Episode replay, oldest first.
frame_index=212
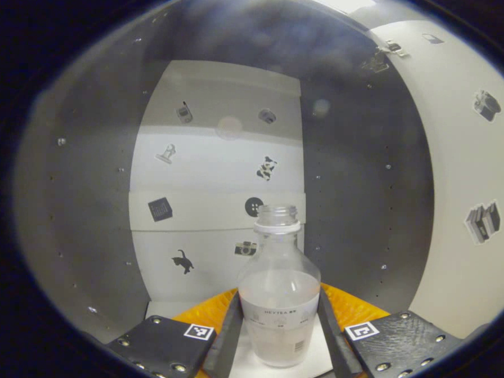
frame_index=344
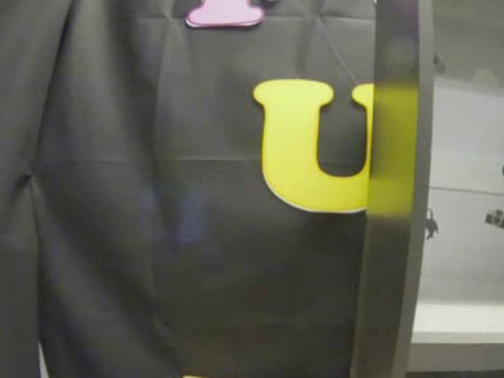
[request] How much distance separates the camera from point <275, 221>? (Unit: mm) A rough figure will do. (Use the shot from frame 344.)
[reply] Its depth is about 838 millimeters.
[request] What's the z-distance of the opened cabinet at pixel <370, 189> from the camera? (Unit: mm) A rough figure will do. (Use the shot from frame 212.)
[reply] Roughly 221 millimeters from the viewpoint.
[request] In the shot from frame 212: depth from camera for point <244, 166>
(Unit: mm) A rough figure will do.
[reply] Close to 351 millimeters.
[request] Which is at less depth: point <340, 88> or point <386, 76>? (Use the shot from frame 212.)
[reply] Point <386, 76> is closest.
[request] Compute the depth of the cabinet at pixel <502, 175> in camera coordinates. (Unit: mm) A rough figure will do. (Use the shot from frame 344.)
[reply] Estimated at 625 millimeters.
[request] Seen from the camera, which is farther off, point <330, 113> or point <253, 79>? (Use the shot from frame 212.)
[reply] Point <253, 79> is further.
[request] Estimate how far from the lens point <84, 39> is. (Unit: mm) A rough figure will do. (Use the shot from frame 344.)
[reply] Maybe 903 millimeters.
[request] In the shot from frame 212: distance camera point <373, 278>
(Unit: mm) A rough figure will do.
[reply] Estimated at 193 millimeters.
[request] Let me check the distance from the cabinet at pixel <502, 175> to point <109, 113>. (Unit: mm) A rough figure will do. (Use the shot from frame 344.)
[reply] I'd say 807 millimeters.
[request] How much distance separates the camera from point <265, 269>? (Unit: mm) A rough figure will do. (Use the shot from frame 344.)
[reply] The camera is 826 millimeters from point <265, 269>.
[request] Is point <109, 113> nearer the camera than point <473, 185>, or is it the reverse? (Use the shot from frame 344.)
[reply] Point <473, 185> is nearer the lens.
